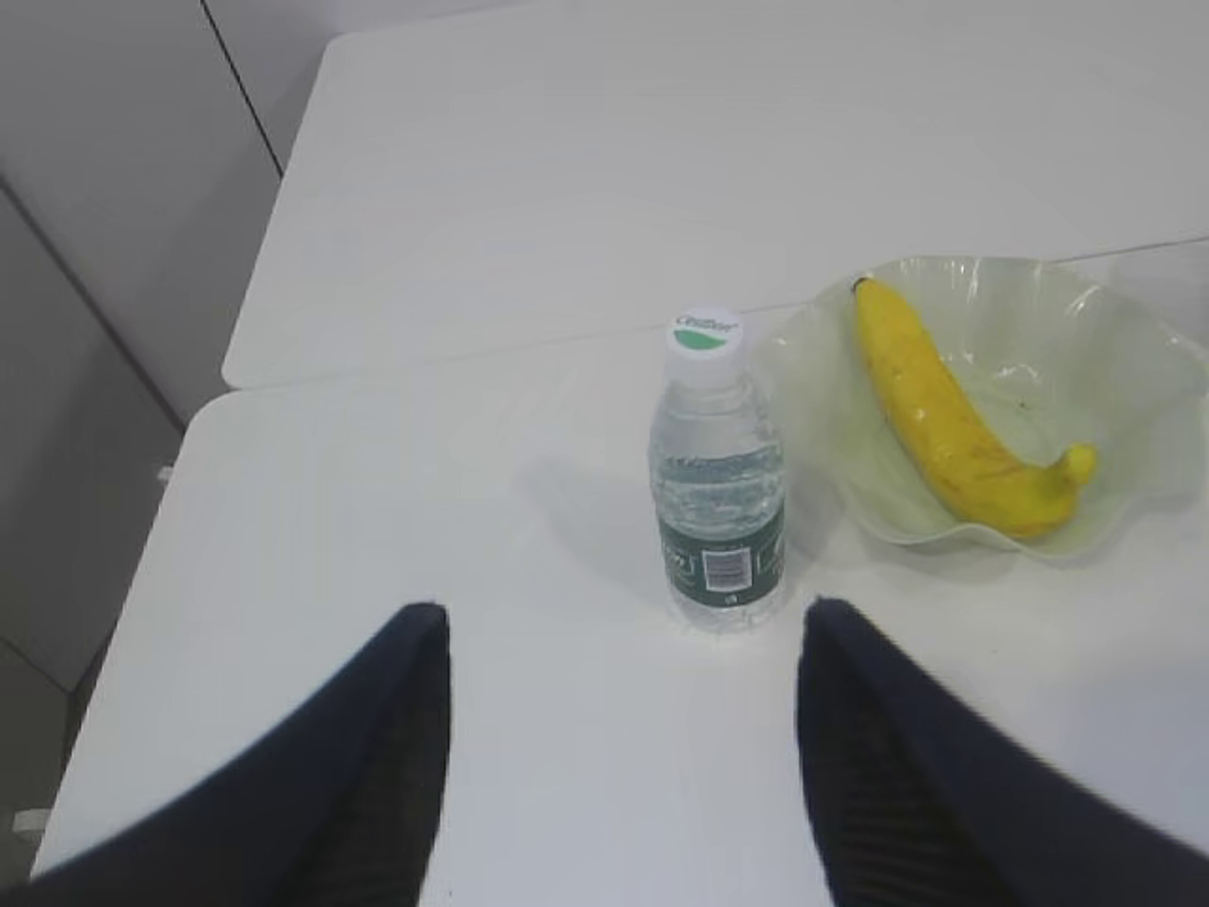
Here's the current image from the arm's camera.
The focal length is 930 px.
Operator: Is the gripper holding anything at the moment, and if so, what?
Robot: No, the gripper's jaws are open and appear to be holding nothing.
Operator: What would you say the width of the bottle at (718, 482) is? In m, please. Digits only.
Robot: 0.056
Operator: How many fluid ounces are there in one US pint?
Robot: 16 fluid ounces
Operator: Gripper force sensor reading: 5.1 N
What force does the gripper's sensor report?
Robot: 5.1 N
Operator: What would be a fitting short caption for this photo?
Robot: Robot gripper approaching items on a table
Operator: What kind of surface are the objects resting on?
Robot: A white tabletop
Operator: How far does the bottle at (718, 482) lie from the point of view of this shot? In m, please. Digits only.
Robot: 0.380
